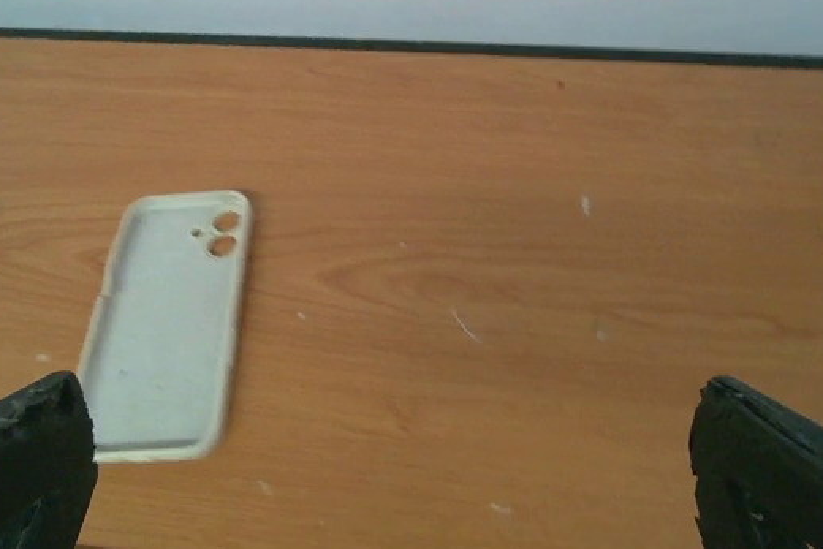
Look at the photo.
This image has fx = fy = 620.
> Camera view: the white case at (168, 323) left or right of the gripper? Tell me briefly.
Left, as far as I can tell.
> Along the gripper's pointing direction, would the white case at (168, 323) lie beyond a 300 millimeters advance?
No
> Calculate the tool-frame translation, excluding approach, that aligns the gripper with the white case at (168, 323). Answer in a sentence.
The gripper should go 115 millimeters to the left and 139 millimeters down.
